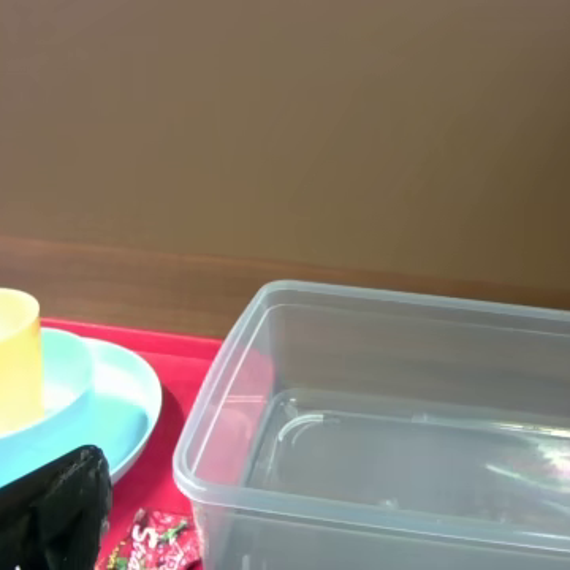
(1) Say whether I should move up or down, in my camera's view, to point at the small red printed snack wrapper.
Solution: down
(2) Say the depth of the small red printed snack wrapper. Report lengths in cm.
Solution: 26.3
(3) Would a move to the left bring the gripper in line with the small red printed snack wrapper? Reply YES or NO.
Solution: YES
